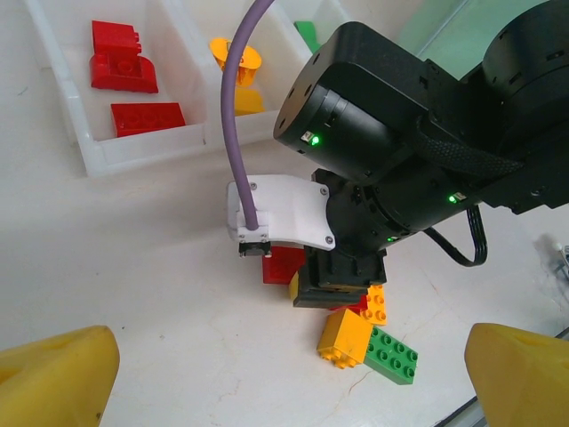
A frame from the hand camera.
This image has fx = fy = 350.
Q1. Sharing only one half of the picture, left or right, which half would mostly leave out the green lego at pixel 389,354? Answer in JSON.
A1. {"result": "left"}

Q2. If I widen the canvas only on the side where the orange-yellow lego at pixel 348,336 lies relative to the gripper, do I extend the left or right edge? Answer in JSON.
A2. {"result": "right"}

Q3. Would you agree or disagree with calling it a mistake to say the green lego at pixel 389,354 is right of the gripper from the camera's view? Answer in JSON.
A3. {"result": "disagree"}

